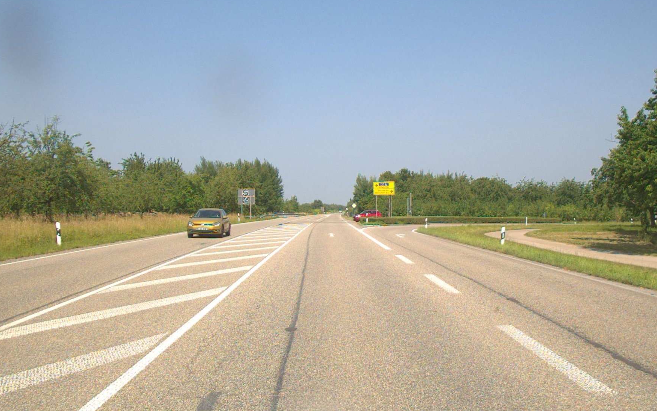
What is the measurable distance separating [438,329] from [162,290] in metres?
5.54

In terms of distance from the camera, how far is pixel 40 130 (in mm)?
43249

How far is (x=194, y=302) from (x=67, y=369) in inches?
157

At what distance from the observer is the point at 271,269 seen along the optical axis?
14975 millimetres

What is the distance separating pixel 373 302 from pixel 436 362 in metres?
3.65

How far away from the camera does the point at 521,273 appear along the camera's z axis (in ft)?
47.8

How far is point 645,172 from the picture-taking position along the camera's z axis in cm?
2623

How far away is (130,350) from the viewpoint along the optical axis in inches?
256

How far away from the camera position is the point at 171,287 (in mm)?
11405

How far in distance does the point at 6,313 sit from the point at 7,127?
1224 inches

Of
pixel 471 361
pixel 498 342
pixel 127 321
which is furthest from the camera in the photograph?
pixel 127 321

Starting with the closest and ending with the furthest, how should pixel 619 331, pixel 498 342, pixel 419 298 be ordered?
1. pixel 498 342
2. pixel 619 331
3. pixel 419 298

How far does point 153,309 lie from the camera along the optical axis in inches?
358

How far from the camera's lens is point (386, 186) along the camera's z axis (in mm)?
63572

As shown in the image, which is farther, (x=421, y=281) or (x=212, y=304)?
(x=421, y=281)

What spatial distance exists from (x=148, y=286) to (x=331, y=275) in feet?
13.4

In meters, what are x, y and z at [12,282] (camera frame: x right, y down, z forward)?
(-6.34, 1.47, 12.32)

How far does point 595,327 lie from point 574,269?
8.06 metres

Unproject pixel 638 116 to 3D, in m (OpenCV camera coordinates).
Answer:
(14.46, -3.95, 28.12)

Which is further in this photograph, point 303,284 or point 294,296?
point 303,284

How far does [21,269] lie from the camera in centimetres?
1484

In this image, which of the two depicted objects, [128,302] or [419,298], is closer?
[128,302]

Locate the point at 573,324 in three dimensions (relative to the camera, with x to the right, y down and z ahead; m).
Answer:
(3.31, 1.53, 8.18)
